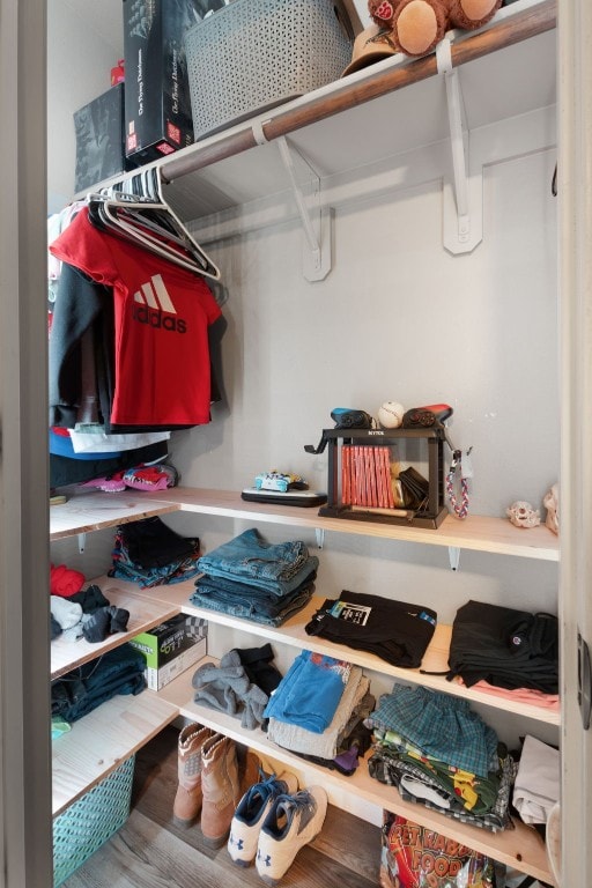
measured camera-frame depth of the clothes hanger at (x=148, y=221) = 91 cm
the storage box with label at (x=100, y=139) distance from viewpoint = 102 cm
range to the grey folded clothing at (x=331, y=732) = 84 cm
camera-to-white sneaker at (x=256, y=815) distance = 94 cm
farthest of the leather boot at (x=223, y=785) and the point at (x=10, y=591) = the leather boot at (x=223, y=785)
